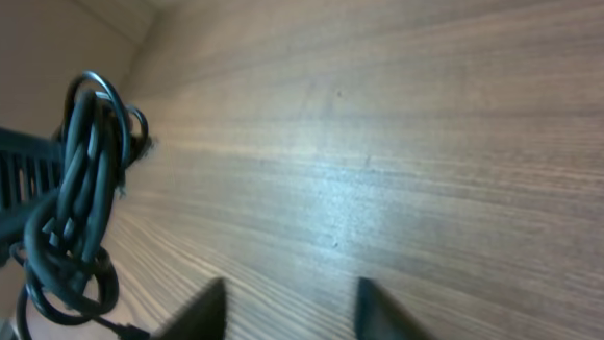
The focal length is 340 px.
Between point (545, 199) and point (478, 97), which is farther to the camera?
point (478, 97)

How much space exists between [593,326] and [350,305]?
0.486 feet

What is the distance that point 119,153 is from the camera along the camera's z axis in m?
0.160

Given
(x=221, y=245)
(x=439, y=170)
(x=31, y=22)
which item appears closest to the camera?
(x=439, y=170)

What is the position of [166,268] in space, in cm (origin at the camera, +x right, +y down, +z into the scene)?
(-17.5, 12.7, 43.0)

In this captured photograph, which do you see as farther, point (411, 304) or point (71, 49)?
point (71, 49)

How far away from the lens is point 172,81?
63.9 cm

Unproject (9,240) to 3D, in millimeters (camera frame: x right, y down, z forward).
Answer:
(-127, 30, 142)

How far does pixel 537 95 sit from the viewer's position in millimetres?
245

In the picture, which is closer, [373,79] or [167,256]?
[373,79]

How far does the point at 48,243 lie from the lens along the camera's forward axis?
0.142 meters

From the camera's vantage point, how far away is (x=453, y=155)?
0.265m

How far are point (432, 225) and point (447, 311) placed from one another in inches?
2.35

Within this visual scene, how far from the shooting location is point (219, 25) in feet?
1.998

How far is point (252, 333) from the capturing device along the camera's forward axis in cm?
31.4

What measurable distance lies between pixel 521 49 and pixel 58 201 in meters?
0.322

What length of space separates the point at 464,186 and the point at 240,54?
39.5cm

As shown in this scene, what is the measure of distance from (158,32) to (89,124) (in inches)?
29.38

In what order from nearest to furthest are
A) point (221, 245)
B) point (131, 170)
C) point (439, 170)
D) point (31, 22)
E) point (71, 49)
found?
point (439, 170) → point (221, 245) → point (131, 170) → point (31, 22) → point (71, 49)

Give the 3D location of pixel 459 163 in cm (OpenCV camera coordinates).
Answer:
(12.1, -0.5, 26.0)

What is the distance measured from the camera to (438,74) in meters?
0.300

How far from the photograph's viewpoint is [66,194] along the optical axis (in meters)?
0.147

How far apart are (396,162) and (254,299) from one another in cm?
18.7
